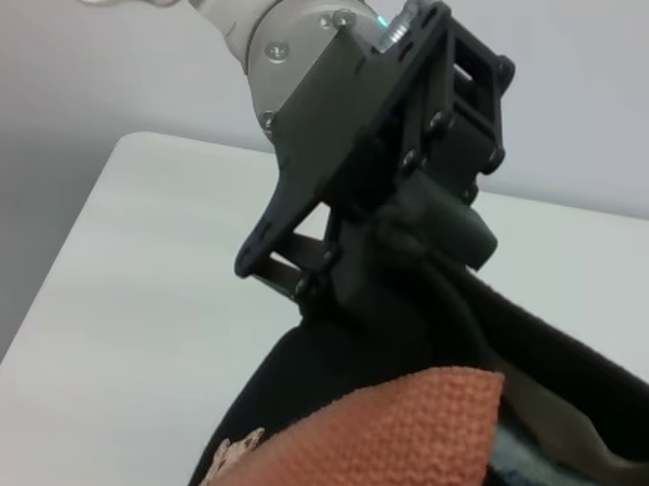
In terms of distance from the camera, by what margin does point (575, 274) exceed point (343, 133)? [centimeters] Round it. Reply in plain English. About 50 centimetres further away.
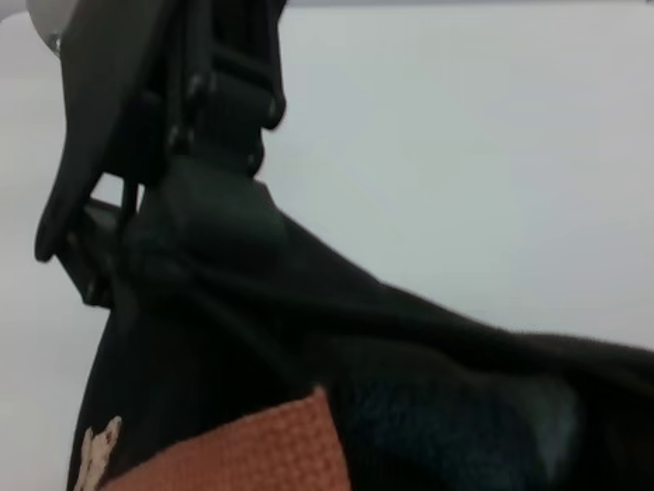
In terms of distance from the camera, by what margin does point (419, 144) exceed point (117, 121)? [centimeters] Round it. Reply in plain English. About 45 centimetres further away.
